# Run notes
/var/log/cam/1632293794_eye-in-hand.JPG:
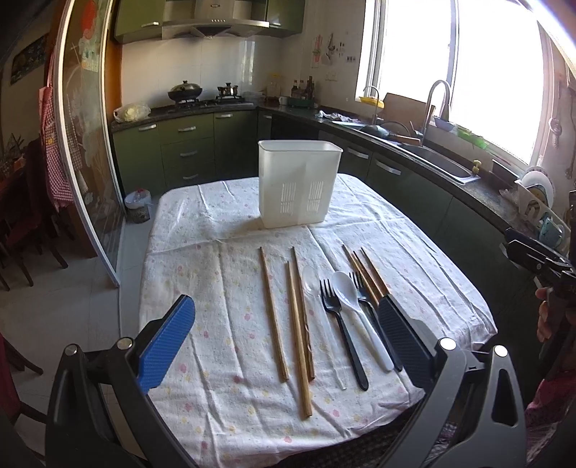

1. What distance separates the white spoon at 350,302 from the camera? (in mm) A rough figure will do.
301 mm
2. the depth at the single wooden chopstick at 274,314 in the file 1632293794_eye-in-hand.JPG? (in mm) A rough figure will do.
278 mm
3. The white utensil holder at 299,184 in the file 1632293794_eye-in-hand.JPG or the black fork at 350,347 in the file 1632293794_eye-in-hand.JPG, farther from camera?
The white utensil holder
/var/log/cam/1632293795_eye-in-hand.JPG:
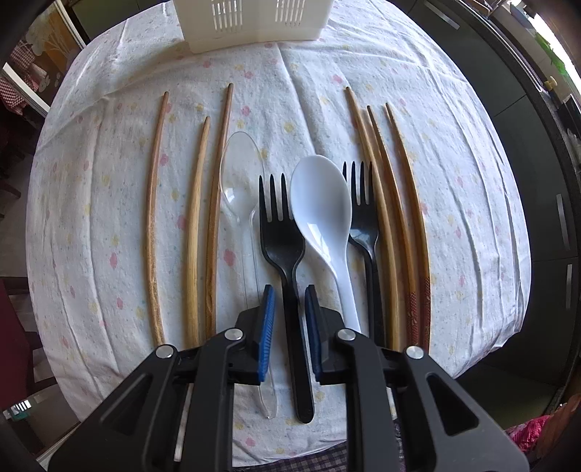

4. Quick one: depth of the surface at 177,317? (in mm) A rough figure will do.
121 mm
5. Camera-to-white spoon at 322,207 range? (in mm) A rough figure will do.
129 mm
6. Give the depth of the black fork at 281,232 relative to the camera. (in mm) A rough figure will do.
131 mm
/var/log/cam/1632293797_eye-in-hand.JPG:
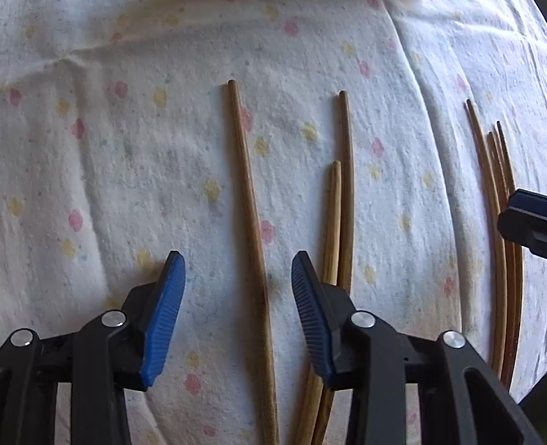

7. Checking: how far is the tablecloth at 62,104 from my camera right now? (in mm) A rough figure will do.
112 mm
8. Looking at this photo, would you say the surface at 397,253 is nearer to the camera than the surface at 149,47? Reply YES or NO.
NO
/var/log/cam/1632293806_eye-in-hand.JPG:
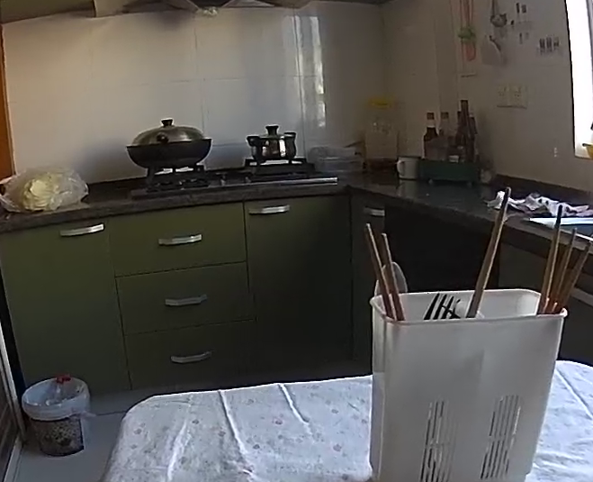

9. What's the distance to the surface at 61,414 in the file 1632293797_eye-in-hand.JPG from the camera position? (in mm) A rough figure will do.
114 mm
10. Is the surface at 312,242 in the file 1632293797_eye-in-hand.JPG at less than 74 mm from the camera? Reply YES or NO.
NO
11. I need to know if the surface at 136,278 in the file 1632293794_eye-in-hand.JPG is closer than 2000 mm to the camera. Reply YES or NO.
YES
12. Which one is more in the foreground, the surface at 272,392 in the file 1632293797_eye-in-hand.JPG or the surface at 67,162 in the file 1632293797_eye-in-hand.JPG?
The surface at 67,162 in the file 1632293797_eye-in-hand.JPG
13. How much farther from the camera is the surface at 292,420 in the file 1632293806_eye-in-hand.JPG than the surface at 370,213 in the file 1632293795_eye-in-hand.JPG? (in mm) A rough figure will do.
398 mm
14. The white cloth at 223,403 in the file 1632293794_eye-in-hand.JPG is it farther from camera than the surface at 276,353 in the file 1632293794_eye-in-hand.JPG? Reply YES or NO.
NO
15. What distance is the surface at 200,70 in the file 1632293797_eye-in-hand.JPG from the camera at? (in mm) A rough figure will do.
126 mm
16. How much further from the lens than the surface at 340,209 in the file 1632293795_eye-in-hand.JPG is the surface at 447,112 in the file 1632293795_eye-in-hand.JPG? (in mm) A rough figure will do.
36 mm
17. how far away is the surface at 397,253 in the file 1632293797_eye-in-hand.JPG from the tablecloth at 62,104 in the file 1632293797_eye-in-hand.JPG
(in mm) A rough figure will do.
176 mm
